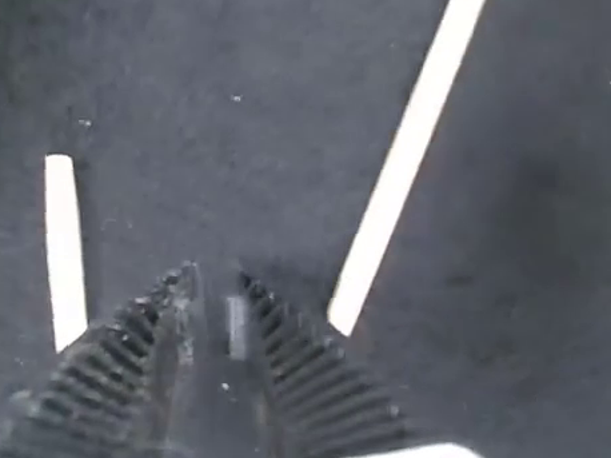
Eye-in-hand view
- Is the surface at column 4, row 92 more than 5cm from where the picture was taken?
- Yes
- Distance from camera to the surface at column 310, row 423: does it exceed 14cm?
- No
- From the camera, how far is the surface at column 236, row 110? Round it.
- 13cm
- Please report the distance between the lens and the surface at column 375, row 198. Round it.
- 14cm
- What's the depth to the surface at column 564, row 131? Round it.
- 14cm
